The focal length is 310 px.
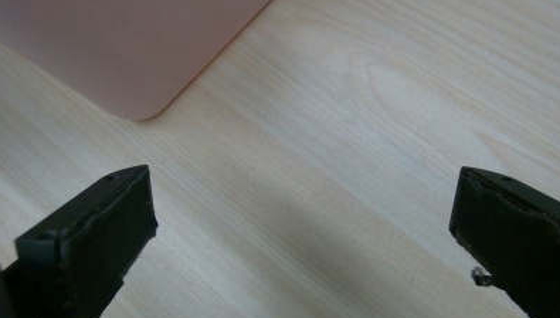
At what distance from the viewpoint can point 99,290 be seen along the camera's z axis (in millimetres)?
66

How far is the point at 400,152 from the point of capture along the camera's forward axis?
0.166 meters

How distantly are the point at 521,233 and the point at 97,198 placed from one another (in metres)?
0.095

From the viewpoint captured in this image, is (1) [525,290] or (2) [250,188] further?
(2) [250,188]

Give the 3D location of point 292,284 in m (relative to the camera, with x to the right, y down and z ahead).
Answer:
(0.006, 0.061, 0.151)

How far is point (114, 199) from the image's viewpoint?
0.071 meters

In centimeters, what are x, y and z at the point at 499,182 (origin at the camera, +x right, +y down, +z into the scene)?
(5.5, 0.6, 7.7)

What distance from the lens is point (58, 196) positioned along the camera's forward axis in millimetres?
166

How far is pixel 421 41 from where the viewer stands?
18.3 centimetres

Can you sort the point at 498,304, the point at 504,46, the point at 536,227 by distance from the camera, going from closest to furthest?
the point at 536,227
the point at 498,304
the point at 504,46

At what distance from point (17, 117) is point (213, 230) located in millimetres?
139

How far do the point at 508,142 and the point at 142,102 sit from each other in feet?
0.642

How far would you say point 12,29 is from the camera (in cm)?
9.7

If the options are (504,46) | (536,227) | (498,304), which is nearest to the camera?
(536,227)

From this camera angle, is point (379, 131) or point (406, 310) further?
point (379, 131)

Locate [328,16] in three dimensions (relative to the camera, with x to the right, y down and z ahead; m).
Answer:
(0.030, -0.088, 0.190)

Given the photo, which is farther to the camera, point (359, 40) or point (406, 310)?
point (359, 40)

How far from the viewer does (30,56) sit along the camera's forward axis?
0.112m

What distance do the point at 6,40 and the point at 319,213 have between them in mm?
145

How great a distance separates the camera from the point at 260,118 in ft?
0.570

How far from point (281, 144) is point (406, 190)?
0.070m

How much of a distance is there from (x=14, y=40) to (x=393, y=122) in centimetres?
16.9

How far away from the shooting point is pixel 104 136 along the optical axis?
17.4 cm
